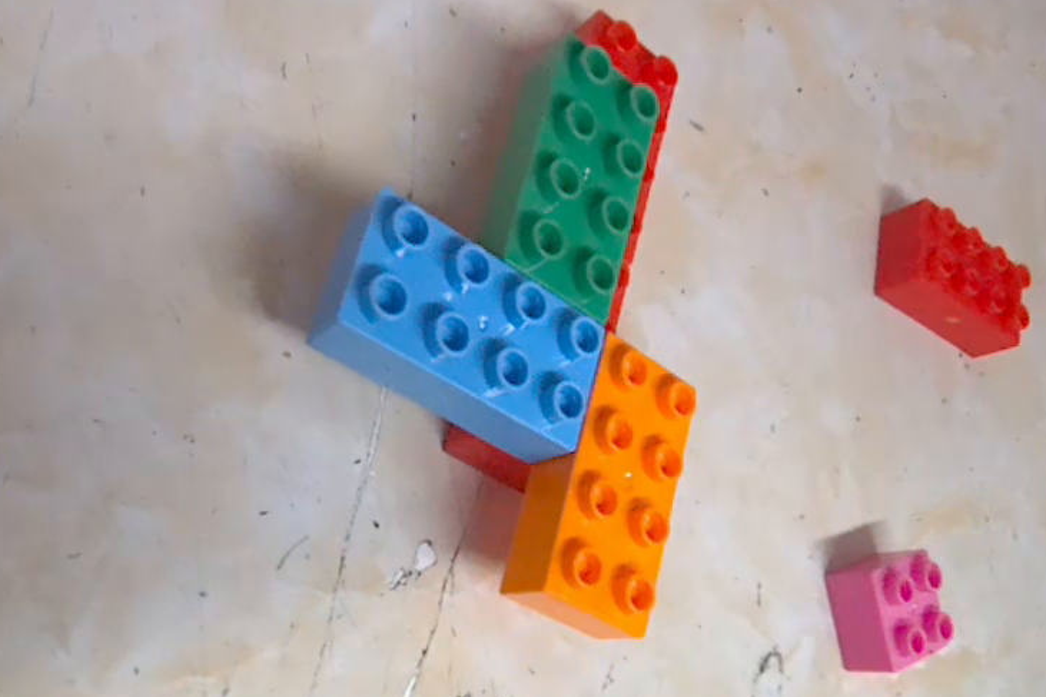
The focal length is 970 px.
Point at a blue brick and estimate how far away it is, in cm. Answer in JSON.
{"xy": [438, 317], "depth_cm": 20.5}
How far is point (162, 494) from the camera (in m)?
0.21
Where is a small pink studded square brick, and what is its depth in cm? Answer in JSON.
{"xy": [896, 627], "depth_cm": 31.0}
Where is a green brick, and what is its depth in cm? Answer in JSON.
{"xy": [581, 132], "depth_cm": 23.9}
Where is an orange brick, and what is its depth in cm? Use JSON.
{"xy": [591, 531], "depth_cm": 22.5}
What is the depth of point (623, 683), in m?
0.27
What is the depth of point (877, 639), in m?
0.31
